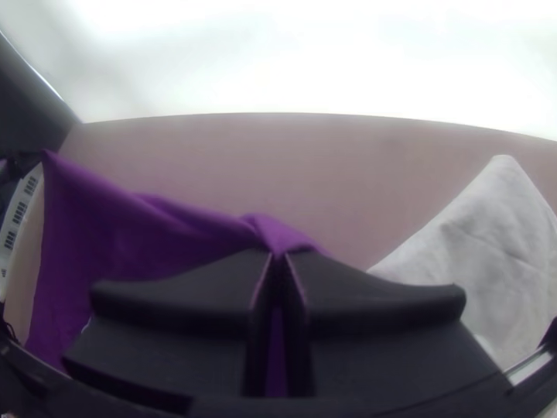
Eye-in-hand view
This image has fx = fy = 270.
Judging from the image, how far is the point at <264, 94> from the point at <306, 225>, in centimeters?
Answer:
roughly 33.1 cm
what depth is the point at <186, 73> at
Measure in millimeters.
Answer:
It's about 490 mm away.
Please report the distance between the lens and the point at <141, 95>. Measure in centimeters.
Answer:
Approximately 61.1 cm.
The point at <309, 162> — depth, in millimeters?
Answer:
Maybe 302 mm.
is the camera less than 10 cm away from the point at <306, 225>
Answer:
No.
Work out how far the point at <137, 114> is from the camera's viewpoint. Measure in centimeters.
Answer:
About 71.2 cm.
